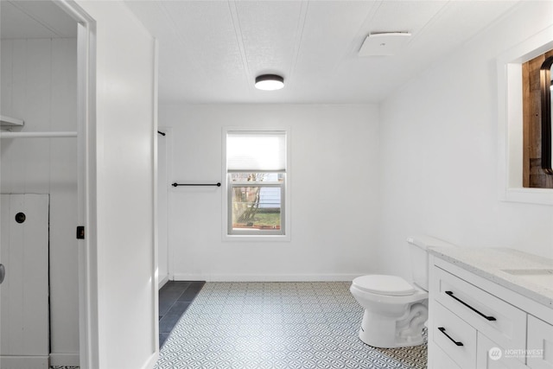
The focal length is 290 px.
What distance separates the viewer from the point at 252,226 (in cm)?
390

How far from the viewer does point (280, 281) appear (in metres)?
3.76

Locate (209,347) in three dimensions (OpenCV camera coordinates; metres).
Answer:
(-0.51, 1.25, 2.25)

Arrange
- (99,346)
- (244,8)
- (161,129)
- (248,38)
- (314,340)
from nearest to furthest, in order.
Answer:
(99,346) < (244,8) < (248,38) < (314,340) < (161,129)

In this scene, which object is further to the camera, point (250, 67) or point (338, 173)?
point (338, 173)

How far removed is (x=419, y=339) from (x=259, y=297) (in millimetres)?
1600

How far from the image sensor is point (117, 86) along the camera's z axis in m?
1.55

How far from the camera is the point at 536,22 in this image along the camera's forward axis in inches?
59.7

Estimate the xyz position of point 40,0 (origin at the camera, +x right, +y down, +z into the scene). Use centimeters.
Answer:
(-126, -98, 157)

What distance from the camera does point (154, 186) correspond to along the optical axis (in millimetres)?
2012

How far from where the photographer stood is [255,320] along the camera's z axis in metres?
2.70

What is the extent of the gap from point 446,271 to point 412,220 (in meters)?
1.45

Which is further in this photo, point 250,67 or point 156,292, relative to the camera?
point 250,67

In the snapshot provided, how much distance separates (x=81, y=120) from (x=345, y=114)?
3.05 m

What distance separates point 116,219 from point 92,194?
0.71ft

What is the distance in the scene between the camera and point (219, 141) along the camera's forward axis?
3768 millimetres

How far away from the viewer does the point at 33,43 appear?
1989mm

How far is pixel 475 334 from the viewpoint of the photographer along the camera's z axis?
49.3 inches

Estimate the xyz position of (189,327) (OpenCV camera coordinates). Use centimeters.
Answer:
(-76, 125, 256)

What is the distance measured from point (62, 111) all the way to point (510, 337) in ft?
8.93

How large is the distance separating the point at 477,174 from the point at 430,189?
59 centimetres

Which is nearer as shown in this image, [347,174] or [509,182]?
[509,182]

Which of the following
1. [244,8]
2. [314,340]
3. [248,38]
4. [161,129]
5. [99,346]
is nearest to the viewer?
[99,346]
